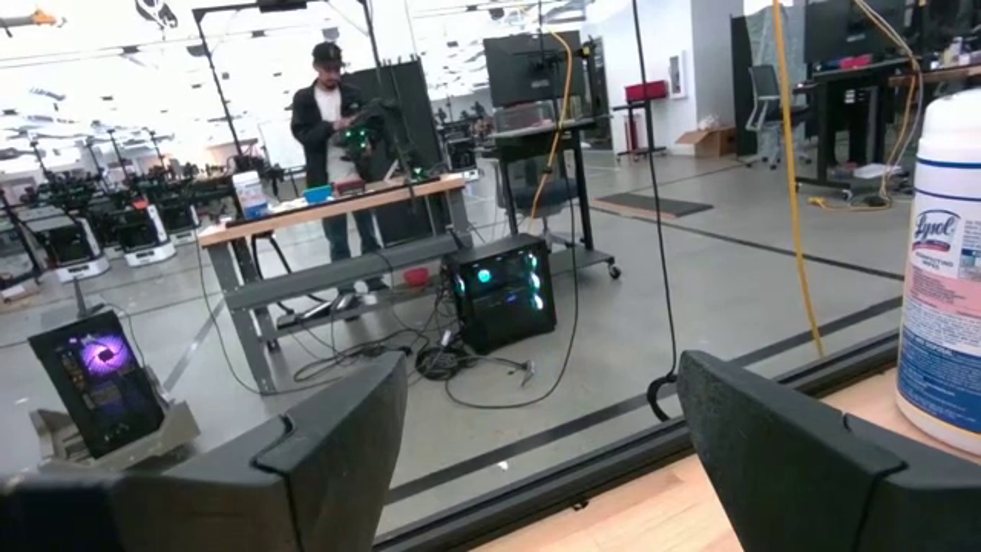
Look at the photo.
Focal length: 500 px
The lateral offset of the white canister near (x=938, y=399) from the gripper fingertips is 249 mm to the right.
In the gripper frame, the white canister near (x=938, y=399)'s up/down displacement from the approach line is 107 mm down.
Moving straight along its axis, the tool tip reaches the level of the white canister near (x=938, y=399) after 150 mm.
